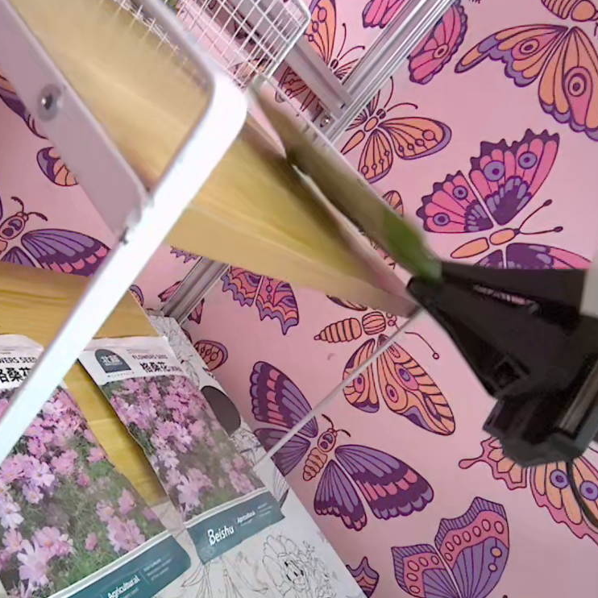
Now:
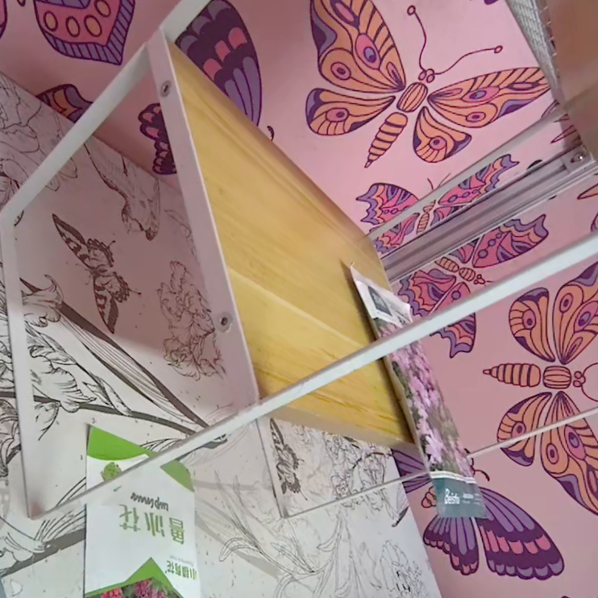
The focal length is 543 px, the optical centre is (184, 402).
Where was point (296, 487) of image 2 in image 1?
hidden
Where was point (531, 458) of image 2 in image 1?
[377, 403]
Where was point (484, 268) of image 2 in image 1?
hidden
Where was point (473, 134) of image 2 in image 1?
hidden
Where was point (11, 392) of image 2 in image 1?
out of view
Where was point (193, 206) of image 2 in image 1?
out of view
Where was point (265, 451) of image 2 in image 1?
hidden
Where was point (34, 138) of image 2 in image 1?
out of view
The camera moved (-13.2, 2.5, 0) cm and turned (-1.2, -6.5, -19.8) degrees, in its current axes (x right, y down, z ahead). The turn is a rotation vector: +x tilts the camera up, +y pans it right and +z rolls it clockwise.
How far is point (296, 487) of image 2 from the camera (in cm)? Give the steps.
Match in image 1: hidden, so can't triangulate
Estimated depth ~ 56.4 cm
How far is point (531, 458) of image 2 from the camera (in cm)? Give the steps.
Match in image 1: (377, 403)
Lens distortion: small
Corrected for the turn = (377, 403) rotated by (1.2, 6.5, 19.8) degrees = (438, 471)
Disparity in x = 438 - 531 = -93 px
Pixels from centre = 438 - 184 = 254 px
Depth = (focal length * move right - pixels from centre * move ahead) / disparity = (543 * (-13.2) - 254 * 0) / (-93) = (-7167.6 - 0) / (-93) = -7167.6 / (-93) = 77.1 cm
